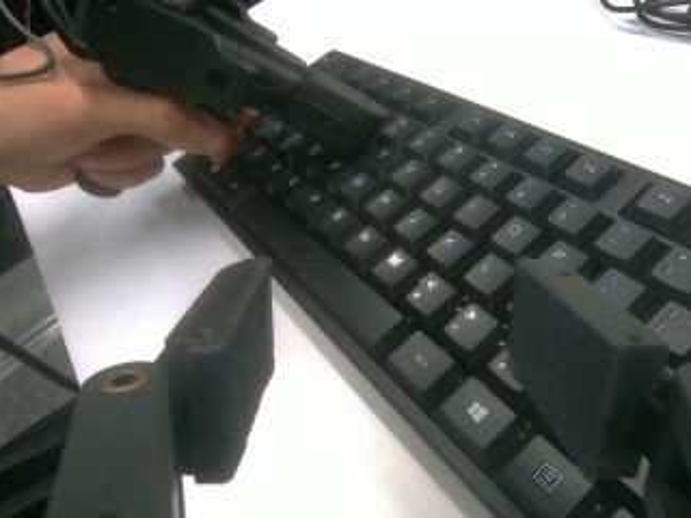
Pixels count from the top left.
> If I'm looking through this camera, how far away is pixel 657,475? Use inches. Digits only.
2.5
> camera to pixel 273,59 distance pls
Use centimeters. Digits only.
20.6
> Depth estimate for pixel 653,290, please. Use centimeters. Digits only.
14.4
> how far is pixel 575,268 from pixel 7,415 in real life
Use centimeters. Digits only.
127.7
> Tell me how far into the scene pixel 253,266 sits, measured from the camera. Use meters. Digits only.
0.095
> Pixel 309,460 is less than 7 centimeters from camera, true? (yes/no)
No
